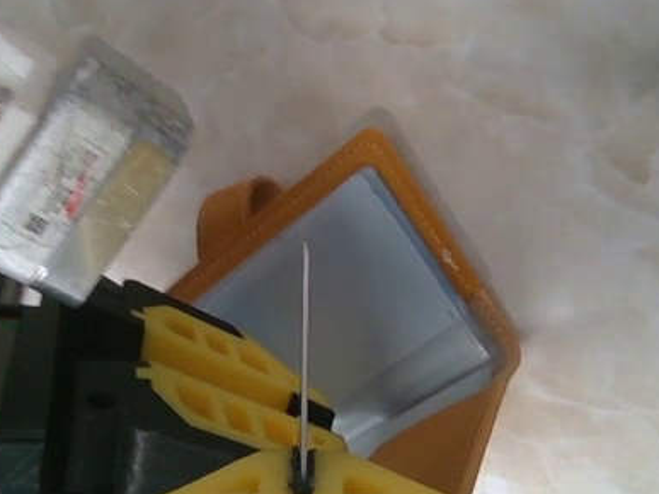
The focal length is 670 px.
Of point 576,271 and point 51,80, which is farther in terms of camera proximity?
point 576,271

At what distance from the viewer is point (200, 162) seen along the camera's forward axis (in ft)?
0.805

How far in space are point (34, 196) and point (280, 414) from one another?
8.7 centimetres

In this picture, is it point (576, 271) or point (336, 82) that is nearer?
point (576, 271)

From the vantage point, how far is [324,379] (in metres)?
0.213

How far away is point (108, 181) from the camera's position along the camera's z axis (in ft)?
0.369

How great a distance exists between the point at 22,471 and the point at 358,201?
0.117 metres

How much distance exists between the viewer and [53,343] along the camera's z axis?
0.141m

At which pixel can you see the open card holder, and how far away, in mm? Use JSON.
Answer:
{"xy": [370, 285], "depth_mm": 202}

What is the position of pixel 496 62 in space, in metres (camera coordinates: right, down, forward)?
(0.046, -0.051, 0.186)

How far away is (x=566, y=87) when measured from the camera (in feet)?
0.582

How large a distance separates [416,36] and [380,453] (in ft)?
0.410

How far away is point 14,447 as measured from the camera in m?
0.114

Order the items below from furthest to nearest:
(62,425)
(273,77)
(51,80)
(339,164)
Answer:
(273,77) > (339,164) > (62,425) > (51,80)

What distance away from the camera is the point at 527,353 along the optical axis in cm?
18.8

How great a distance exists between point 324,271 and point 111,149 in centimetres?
10.7

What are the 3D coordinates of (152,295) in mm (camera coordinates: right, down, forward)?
(-49, 14, 185)

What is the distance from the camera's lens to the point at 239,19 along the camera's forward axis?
0.760 feet
